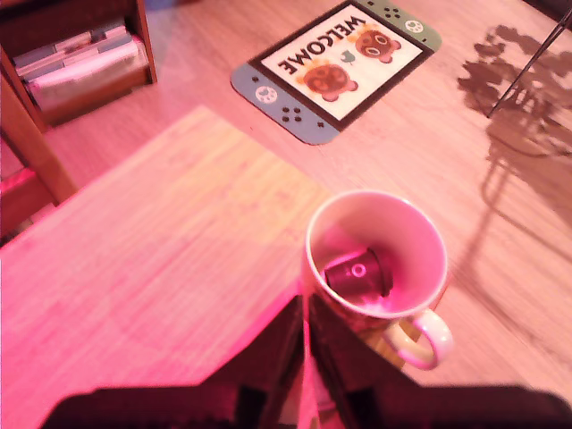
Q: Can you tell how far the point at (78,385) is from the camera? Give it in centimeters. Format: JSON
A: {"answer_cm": 24.8}
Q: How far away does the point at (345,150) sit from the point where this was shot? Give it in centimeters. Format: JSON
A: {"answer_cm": 130.5}
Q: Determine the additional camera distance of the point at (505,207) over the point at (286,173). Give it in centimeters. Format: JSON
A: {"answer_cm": 94.5}
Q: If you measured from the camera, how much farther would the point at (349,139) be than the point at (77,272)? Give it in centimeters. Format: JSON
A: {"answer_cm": 104.8}
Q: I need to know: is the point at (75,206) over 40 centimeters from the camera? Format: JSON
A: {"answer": false}
